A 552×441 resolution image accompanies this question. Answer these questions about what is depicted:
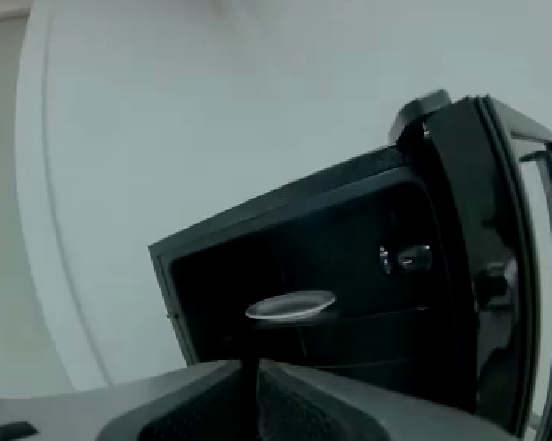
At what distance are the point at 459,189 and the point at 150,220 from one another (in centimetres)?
75.4

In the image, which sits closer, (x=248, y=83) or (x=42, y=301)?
(x=42, y=301)

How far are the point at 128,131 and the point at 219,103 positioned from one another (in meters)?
0.412

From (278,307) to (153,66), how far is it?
104.8 centimetres

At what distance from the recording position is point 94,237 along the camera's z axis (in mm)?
572

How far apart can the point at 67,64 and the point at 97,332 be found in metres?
0.965

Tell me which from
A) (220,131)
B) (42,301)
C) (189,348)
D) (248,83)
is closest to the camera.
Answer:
(189,348)

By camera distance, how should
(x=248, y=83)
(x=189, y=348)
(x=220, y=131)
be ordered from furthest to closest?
(x=248, y=83) > (x=220, y=131) > (x=189, y=348)

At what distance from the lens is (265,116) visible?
1102mm

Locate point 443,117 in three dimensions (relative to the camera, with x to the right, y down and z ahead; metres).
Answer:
(0.107, -0.068, 0.132)

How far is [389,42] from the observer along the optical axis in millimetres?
663

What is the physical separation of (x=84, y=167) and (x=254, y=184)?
61.4 centimetres

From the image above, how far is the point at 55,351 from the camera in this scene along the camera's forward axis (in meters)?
0.422

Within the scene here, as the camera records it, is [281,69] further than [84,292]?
Yes

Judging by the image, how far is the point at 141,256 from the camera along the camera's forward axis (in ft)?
2.104

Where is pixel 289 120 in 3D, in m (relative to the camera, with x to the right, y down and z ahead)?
(0.062, -0.445, 1.022)

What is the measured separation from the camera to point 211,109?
93.1 centimetres

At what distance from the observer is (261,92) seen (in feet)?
3.631

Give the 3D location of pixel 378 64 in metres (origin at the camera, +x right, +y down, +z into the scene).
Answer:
(0.350, -0.534, 0.712)

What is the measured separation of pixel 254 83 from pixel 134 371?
131.0cm

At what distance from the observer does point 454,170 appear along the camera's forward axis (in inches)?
5.28

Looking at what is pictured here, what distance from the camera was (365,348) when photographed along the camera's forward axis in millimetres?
478

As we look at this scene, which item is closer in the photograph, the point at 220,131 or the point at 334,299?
the point at 334,299
